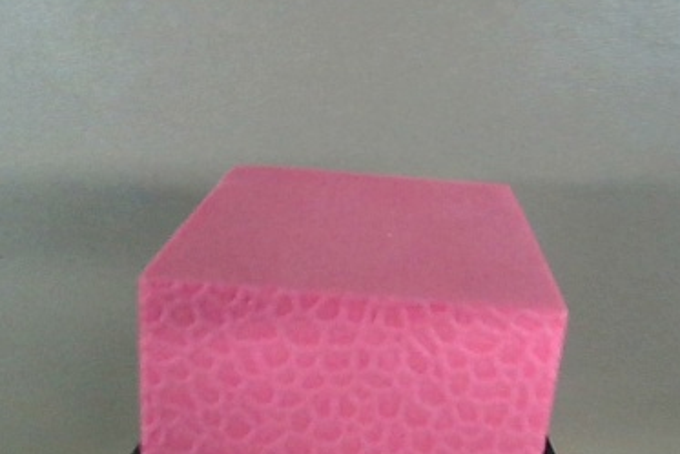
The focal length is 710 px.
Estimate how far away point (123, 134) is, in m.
0.262
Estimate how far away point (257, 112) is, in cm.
25.9
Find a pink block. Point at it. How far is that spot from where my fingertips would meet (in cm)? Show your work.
Where the fingertips would meet: pixel (351, 414), depth ≈ 16.4 cm
Pink block: pixel (350, 332), depth ≈ 9.5 cm
Ahead = object depth - fingertip depth = 9.5 - 16.4 = -6.9 cm
Right of the fingertips ≈ 0.4 cm
Down from the fingertips ≈ -3.6 cm
Straight-line distance = √(ahead² + right² + down²) = √((-6.9)² + 0.4² + (-3.6)²) = 7.8 cm
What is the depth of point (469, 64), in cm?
25.4
